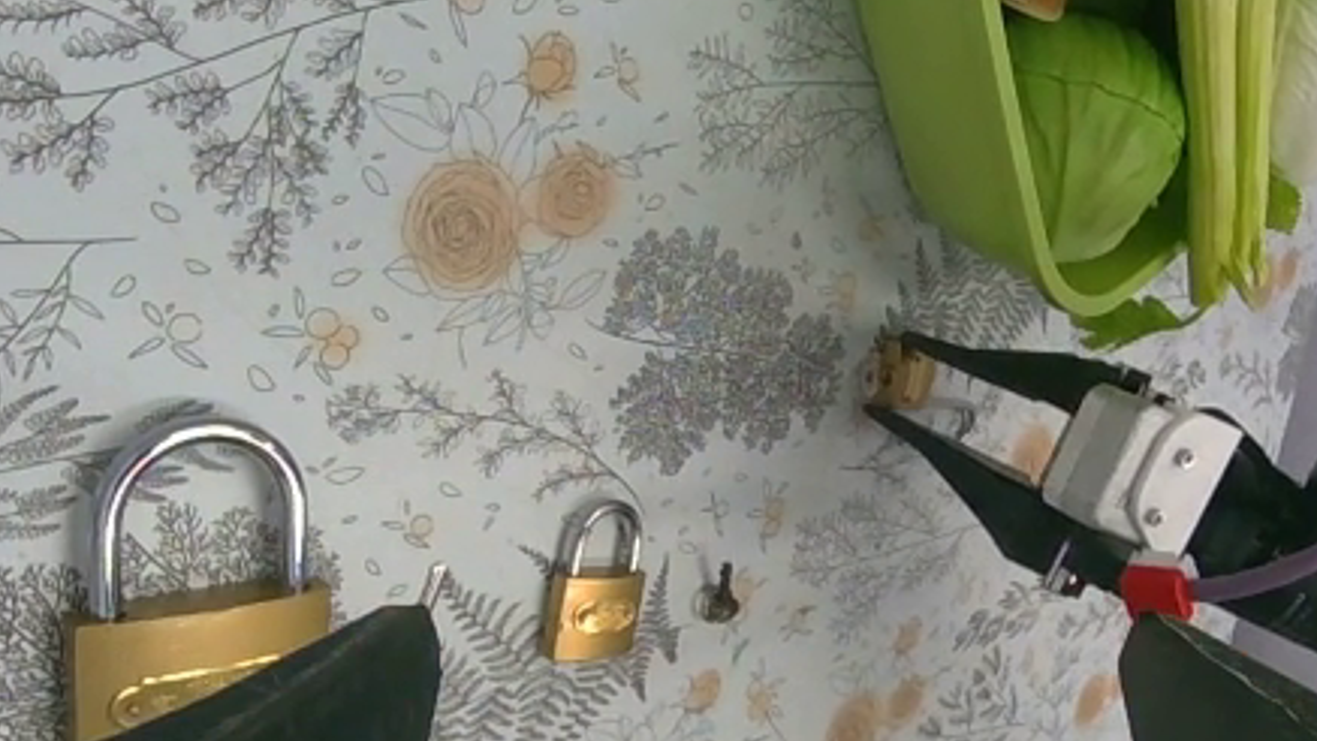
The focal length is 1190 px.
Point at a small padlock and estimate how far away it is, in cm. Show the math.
Pixel: (589, 603)
Opposite edges: (586, 662), (609, 501)
Apparent size = √((609 - 586)² + (662 - 501)²) = 163 px
True size ≈ 5.9 cm
Distance = focal length × true size / apparent size = 1190 × 5.9 / 163 = 43.1 cm
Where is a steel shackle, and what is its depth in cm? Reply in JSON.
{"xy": [128, 468], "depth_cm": 29.6}
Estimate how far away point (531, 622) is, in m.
0.411
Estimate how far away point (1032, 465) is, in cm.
63.4
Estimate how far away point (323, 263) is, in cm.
32.1
